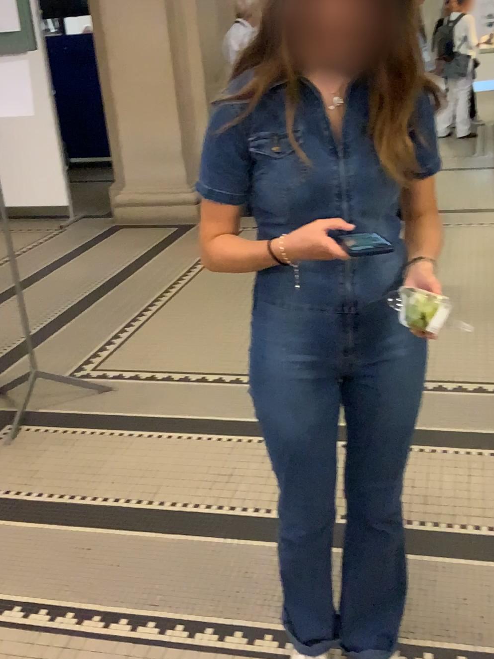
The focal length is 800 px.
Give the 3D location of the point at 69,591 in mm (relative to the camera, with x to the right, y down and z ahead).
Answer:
(-495, 731, 2289)

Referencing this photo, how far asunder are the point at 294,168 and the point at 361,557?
91 centimetres

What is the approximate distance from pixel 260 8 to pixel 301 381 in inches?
26.8

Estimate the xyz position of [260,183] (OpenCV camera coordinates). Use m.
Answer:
(0.02, -0.26, 1.44)

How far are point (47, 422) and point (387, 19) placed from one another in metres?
2.38

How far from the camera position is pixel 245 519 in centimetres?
248

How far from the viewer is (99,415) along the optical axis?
10.8ft

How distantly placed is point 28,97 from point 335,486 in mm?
1982

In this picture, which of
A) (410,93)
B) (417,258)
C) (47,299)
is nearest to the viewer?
(410,93)

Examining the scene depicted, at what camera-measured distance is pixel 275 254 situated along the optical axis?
141 cm

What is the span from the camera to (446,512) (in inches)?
96.0

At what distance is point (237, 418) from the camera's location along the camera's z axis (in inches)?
125

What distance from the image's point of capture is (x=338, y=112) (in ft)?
4.59

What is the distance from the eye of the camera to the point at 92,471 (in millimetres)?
2878

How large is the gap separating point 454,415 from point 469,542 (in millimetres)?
778

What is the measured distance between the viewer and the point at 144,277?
195 inches

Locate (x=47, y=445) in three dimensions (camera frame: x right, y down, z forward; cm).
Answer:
(-75, 44, 308)

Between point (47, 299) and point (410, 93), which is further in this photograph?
point (47, 299)

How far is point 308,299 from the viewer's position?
1462 millimetres

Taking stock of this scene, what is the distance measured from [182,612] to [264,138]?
133cm

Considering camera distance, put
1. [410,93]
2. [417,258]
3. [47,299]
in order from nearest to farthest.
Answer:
1. [410,93]
2. [417,258]
3. [47,299]
